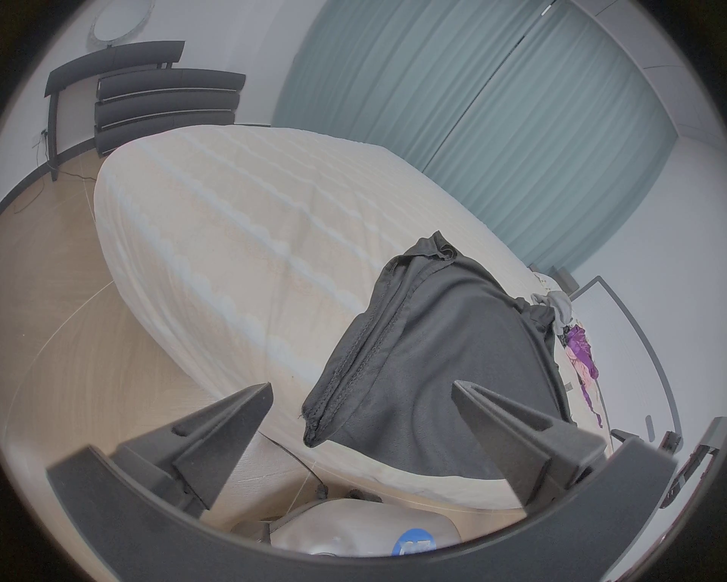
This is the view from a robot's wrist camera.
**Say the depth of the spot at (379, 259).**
About 24.7cm

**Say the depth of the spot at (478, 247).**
About 58.6cm

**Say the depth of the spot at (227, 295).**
About 13.6cm

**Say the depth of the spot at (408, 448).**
About 12.7cm

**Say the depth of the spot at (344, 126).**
About 141.4cm

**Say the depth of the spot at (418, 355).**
About 17.4cm

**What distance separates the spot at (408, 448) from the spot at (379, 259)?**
About 20.4cm

